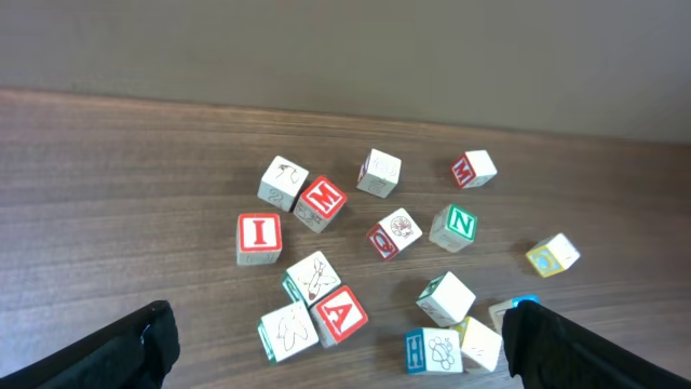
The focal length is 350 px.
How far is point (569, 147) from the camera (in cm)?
50.3
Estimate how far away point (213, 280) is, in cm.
26.1
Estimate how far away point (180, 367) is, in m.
0.23
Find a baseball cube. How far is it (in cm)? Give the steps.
Position in the image: (445, 302)
Opposite edges: (430, 317), (463, 284)
Span in pixels = √((463 - 430)² + (317 - 284)²) = 47 px
Actual span ≈ 3.9 cm
Distance = focal length × actual span / span in pixels = 350 × 3.9 / 47 = 29.0 cm
